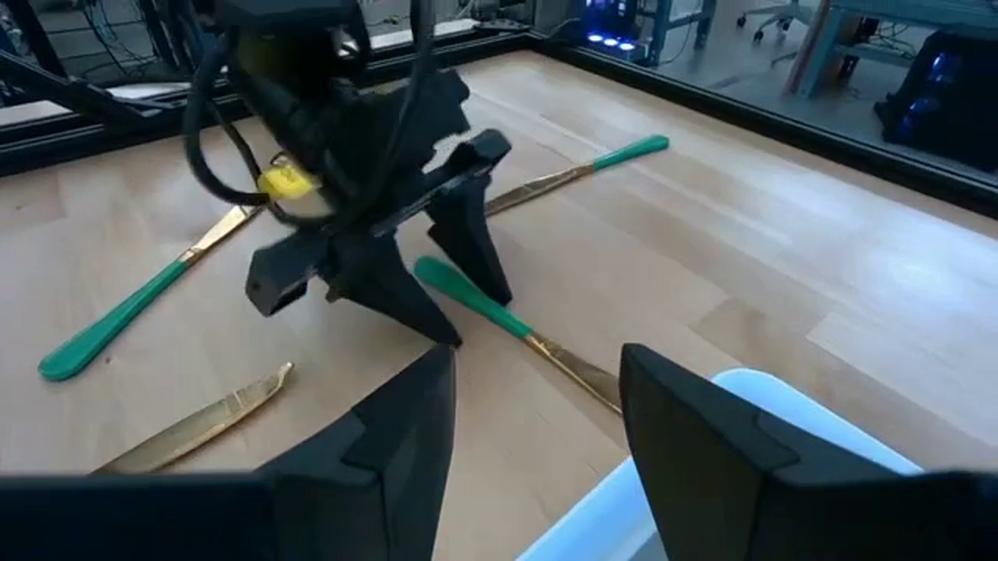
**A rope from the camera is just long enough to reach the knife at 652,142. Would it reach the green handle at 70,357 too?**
Yes.

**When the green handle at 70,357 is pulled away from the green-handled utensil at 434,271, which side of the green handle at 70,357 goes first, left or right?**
Left.

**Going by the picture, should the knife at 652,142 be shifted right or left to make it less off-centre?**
Left.

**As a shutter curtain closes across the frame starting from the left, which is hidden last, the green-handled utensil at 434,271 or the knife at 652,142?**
The knife.

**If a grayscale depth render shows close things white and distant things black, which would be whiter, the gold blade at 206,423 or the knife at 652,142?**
The gold blade.

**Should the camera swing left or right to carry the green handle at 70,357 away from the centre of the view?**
Right.

